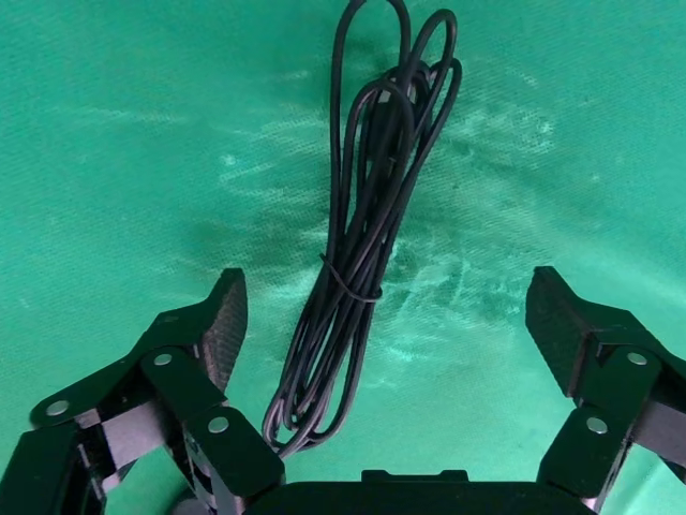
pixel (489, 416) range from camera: 20.6 centimeters
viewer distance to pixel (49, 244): 16.0 centimeters
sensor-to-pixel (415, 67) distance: 14.5 centimeters
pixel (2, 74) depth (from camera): 14.2 centimeters
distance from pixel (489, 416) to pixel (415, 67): 15.0 centimeters
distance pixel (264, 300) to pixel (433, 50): 10.5 centimeters
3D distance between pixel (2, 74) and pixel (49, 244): 5.3 centimeters
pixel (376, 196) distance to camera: 15.5 centimeters
